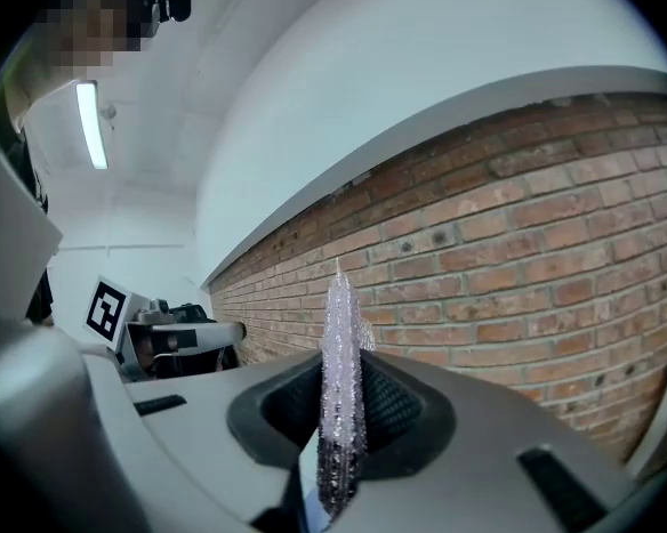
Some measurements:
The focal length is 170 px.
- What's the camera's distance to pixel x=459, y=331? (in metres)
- 0.327 meters
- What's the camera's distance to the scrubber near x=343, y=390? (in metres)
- 0.074 meters
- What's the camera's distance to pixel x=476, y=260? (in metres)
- 0.303 meters
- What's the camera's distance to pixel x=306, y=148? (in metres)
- 0.451 meters
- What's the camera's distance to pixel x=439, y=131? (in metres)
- 0.283 meters
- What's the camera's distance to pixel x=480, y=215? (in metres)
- 0.291 meters
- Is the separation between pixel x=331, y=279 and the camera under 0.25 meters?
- No
